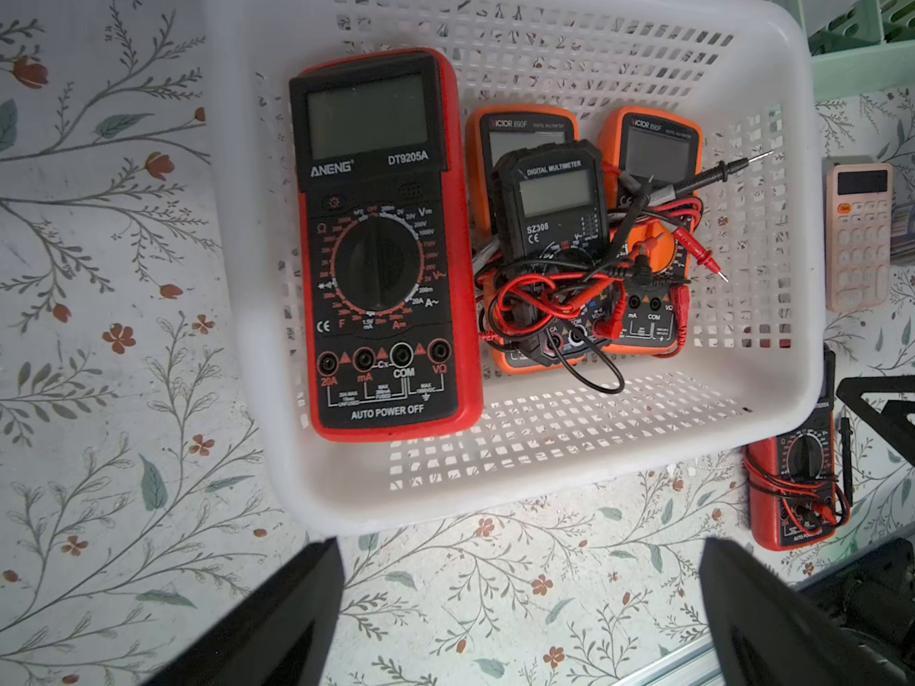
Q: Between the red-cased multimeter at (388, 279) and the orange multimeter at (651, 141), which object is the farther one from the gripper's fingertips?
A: orange multimeter
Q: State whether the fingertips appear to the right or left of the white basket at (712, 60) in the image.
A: left
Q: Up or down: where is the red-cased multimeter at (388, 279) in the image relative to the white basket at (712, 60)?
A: down
